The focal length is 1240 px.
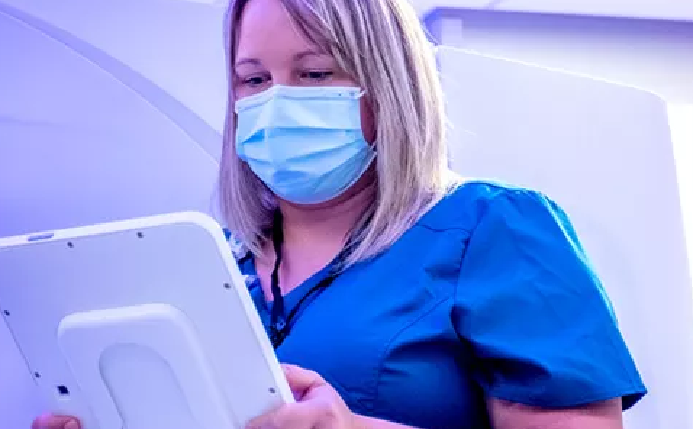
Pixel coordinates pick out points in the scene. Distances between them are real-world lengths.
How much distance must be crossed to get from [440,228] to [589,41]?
10.1 feet

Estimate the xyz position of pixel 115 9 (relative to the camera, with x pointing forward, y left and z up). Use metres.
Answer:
(1.89, 0.35, 0.31)

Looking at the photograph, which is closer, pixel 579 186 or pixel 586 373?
pixel 586 373

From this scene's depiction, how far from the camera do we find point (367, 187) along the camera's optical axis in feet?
4.90

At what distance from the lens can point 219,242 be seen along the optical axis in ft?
3.45

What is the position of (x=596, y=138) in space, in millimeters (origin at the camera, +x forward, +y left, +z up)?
(2346, -472, 144)

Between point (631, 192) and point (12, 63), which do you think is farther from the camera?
point (631, 192)

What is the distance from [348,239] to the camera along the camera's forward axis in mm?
1436

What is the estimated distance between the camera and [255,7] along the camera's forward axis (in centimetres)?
144

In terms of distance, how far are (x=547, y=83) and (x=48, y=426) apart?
4.48 ft

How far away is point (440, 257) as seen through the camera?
52.6 inches

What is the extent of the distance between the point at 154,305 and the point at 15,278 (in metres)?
0.14

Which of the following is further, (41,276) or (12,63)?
(12,63)

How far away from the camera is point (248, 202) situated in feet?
5.21

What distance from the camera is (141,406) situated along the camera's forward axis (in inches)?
44.1

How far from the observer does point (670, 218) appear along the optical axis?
2.42 metres

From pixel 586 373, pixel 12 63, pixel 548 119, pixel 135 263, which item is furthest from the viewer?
pixel 548 119

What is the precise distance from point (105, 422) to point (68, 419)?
40mm

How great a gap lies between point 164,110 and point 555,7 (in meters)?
2.54

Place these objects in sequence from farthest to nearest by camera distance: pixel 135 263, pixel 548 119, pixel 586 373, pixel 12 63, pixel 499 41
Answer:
pixel 499 41
pixel 548 119
pixel 12 63
pixel 586 373
pixel 135 263

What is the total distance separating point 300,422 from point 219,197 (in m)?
0.66

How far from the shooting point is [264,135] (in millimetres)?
1464

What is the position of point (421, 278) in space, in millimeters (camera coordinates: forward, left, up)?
(1327, -80, -69)
